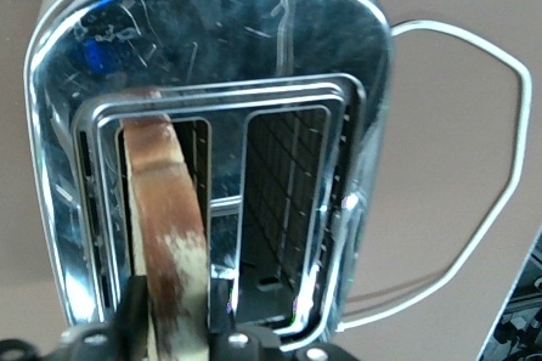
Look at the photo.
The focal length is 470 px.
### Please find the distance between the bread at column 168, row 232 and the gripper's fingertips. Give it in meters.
Roughly 0.033m.

